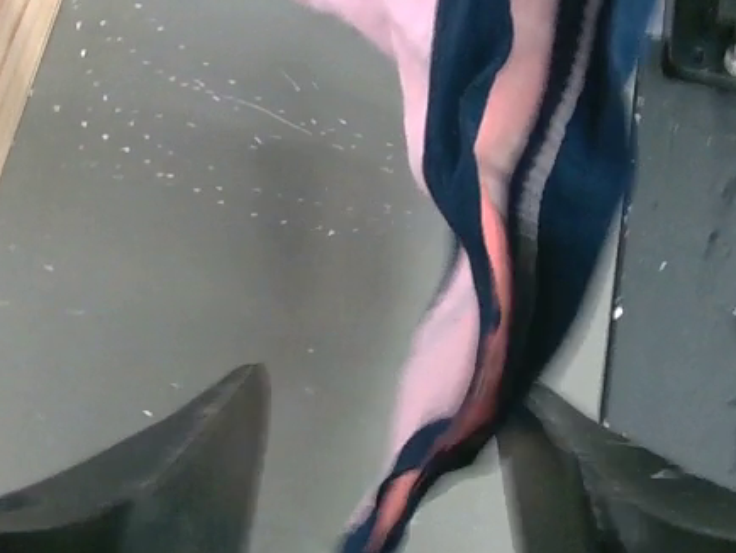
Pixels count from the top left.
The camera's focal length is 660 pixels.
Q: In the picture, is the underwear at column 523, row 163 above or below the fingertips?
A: above
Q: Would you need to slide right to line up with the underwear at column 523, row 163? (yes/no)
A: yes
